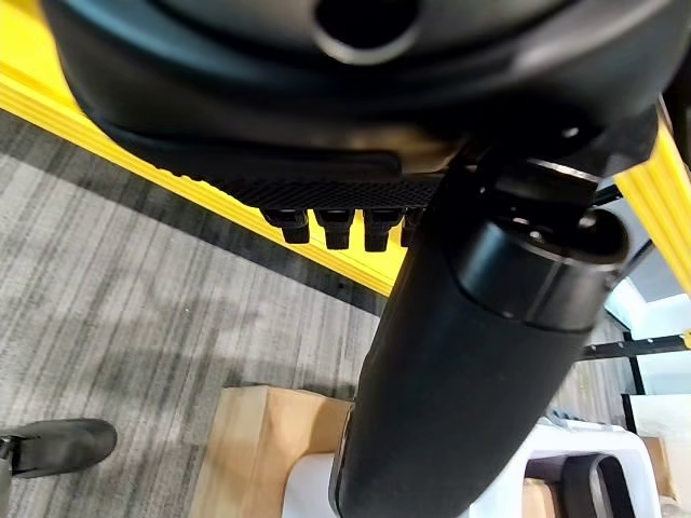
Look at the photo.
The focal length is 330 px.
Which is at less depth: the surface at (x=43, y=219) or the surface at (x=325, y=485)? Tell me briefly.
The surface at (x=325, y=485), by the look of it.
Which is at less depth: the surface at (x=200, y=263) or the surface at (x=30, y=116)? Tell me briefly.
The surface at (x=30, y=116), by the look of it.
Which is at less depth: the surface at (x=447, y=405) or the surface at (x=67, y=418)? Tell me briefly.
The surface at (x=447, y=405), by the look of it.
Quick one: depth of the surface at (x=245, y=253)? Tell me briefly.
Estimated at 0.651 m.
What is the true 3D distance from the surface at (x=200, y=263) to the surface at (x=447, y=405)? Tell me briefly.
About 0.601 m, straight-line.
